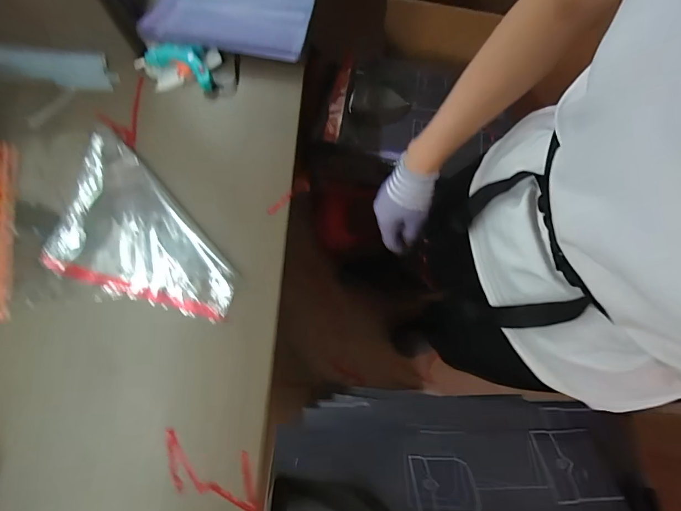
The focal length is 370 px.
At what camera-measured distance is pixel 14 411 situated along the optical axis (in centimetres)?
52.6

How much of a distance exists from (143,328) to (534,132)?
0.58 metres

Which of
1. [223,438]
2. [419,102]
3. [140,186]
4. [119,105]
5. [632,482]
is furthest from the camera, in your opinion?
[419,102]

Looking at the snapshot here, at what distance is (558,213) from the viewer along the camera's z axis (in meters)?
0.31

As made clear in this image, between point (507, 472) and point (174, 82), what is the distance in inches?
31.58

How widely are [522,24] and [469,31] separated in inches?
24.44

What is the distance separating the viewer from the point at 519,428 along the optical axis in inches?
18.73

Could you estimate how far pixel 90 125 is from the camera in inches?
26.21

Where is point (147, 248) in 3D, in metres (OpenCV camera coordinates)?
(-0.307, -0.012, 0.591)

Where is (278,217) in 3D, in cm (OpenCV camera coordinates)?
(-10.0, -6.3, 60.4)

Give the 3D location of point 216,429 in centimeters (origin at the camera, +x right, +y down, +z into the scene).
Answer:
(-17.5, 24.4, 52.2)

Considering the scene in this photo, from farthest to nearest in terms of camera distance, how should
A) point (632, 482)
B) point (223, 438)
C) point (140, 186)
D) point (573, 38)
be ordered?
point (140, 186)
point (223, 438)
point (632, 482)
point (573, 38)

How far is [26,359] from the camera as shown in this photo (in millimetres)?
547

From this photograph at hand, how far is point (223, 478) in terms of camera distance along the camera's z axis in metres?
0.50

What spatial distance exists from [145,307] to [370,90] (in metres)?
0.70

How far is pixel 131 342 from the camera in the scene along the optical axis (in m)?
0.55

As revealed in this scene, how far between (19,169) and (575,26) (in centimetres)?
83.1

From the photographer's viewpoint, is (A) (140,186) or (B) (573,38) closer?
(B) (573,38)

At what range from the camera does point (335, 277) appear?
3.855 ft

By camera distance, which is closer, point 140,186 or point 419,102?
point 140,186

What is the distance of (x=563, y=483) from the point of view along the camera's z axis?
1.392ft

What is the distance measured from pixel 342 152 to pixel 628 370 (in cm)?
67.9

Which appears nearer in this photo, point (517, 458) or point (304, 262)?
point (517, 458)
